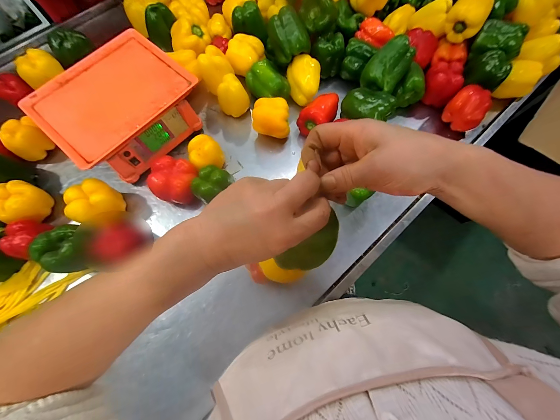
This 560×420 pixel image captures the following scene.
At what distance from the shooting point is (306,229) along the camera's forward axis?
0.656 ft

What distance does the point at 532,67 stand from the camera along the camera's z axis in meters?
0.580

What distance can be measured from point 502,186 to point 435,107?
20.77 inches

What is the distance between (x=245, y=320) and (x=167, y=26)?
762 mm

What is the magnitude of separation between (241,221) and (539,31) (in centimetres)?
95.7

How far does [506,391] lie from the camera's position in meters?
0.159

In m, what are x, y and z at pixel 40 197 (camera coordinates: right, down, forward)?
(-0.516, -0.026, 0.509)

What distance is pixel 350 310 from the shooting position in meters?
0.268

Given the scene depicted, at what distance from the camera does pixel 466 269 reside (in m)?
1.152

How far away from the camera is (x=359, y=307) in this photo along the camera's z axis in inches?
10.72

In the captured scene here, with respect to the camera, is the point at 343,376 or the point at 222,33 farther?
the point at 222,33

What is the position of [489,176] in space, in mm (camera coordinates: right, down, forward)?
(184, -30, 207)

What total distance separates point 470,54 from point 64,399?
3.105ft

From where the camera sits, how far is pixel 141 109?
19.95 inches

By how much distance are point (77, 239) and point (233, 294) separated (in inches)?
12.54

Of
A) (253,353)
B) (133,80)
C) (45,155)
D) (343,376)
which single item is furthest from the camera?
(45,155)

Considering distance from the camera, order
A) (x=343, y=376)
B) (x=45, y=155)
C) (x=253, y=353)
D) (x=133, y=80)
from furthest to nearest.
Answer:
(x=45, y=155), (x=133, y=80), (x=253, y=353), (x=343, y=376)

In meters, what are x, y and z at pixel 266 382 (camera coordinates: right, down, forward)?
(-0.012, 0.155, 0.213)

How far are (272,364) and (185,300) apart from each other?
0.322 m

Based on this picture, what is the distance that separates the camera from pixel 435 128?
0.621m

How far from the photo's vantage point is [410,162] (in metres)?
0.200

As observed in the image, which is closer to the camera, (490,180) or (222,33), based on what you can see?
(490,180)

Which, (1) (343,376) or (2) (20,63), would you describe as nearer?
(1) (343,376)
